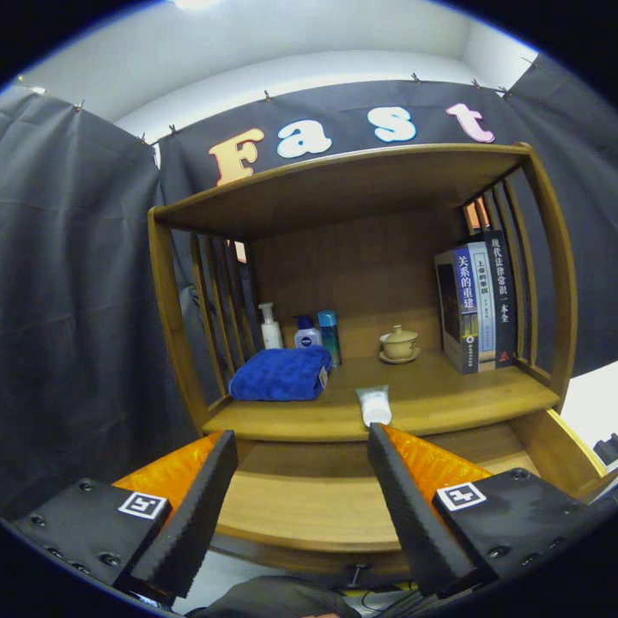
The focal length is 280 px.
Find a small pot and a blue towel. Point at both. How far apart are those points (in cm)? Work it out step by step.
Small pot: at (400, 342), depth ≈ 55.9 cm
Blue towel: at (278, 374), depth ≈ 48.7 cm
Gap across the image ≈ 25.4 cm
Depth gap = 55.9 - 48.7 = 7.2 cm
Straight-line distance = √(gap across the image² + depth gap²) = √(25.4² + 7.2²) = 26.4 cm
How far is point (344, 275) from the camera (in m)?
0.669
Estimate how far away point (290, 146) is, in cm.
98.8
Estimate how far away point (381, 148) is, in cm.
29.4
